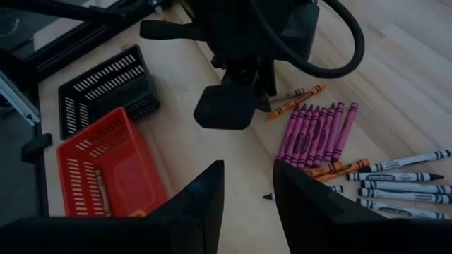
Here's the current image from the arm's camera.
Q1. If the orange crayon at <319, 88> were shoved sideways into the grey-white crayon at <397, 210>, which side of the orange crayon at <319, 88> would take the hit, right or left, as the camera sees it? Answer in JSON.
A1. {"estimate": "right"}

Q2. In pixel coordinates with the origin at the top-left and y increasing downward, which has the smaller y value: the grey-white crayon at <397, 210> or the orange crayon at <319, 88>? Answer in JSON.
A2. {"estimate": "the orange crayon"}

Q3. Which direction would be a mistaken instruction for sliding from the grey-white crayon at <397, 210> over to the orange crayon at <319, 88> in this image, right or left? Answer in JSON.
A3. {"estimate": "right"}

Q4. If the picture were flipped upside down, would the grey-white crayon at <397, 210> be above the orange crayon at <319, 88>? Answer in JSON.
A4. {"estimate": "yes"}

